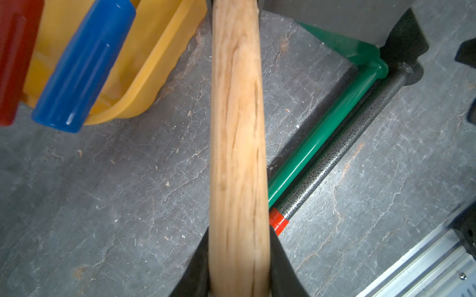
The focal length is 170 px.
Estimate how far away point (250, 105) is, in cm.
6.9
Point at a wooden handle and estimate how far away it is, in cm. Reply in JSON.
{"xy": [238, 243], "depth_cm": 6.0}
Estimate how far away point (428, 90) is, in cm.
24.0
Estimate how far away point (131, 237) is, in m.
0.212
